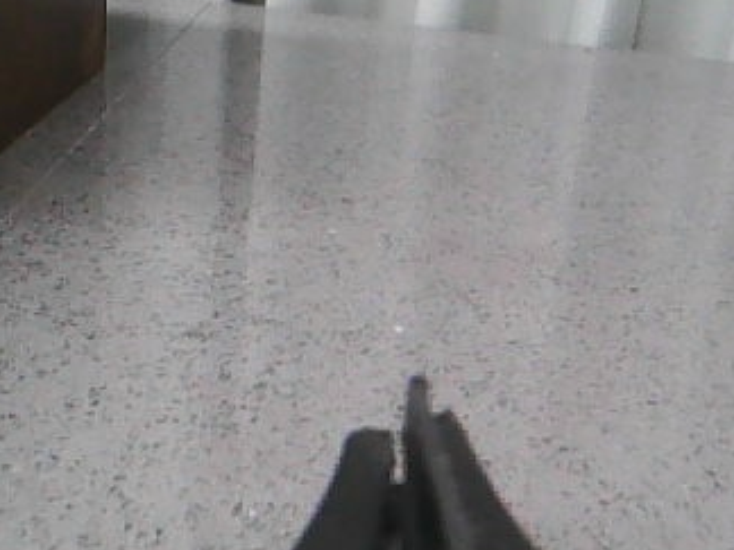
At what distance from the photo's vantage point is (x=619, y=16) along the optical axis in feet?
2.538

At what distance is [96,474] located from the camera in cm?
28.7

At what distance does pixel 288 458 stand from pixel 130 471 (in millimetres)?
41

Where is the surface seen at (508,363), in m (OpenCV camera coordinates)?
(0.045, 0.028, 0.359)

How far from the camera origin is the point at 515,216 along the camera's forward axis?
474 millimetres

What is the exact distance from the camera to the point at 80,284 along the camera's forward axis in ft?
1.235

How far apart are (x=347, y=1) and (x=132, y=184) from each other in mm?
369

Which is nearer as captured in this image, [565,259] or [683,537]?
[683,537]

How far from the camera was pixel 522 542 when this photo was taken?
0.090m

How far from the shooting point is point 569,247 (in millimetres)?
450

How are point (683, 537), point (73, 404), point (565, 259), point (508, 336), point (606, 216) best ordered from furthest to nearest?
point (606, 216) → point (565, 259) → point (508, 336) → point (73, 404) → point (683, 537)

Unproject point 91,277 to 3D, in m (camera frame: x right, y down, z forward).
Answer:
(-0.093, 0.001, 0.381)

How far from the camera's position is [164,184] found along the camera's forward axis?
461 millimetres

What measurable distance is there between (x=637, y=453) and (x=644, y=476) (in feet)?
0.033

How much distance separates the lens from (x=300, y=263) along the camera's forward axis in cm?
41.0

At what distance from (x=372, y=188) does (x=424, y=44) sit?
0.279 meters

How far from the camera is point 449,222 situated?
0.458 metres

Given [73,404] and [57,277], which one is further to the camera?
[57,277]

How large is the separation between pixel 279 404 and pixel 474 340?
0.256 feet

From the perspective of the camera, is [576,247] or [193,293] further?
[576,247]

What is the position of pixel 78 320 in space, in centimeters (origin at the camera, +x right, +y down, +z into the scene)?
(-9.1, 1.4, 35.5)

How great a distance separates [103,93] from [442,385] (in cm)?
29.4

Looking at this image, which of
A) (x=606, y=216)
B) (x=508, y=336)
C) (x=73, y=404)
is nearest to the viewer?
(x=73, y=404)
